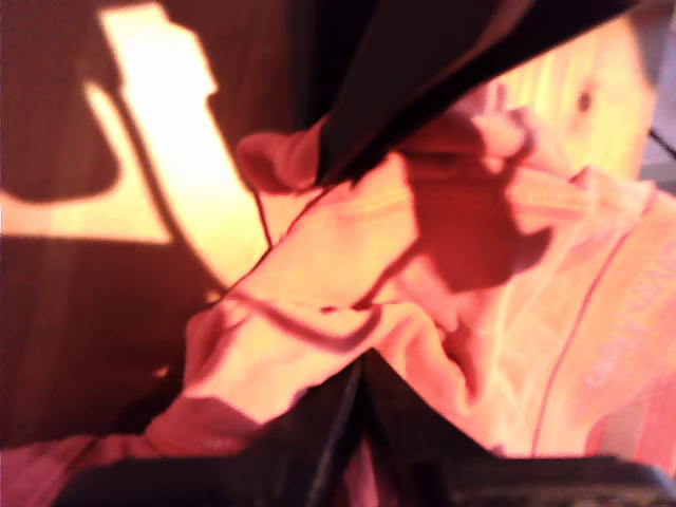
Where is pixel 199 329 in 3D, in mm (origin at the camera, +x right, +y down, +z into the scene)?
(-36, 16, 114)

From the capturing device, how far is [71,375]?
11.6cm

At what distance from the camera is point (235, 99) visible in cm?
12.1

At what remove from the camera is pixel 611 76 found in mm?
171

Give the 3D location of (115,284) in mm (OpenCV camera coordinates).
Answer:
(-57, 5, 117)

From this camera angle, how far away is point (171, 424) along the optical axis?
0.10 m

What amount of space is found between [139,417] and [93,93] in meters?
0.08

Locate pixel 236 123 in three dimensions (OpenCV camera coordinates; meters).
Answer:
(-0.029, -0.036, 0.122)

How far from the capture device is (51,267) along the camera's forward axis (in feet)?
0.36

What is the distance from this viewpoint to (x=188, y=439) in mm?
101

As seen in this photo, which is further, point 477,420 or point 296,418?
point 477,420

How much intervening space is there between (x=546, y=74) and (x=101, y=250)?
0.14 metres

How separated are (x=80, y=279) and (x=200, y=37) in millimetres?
65

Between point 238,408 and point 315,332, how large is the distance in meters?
0.02

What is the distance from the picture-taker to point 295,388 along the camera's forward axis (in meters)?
0.10

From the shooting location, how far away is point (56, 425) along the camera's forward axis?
116mm

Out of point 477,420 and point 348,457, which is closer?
point 348,457

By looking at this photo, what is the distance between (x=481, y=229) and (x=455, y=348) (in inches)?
1.36

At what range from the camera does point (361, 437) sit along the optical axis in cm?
11.8

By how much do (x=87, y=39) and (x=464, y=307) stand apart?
0.11m
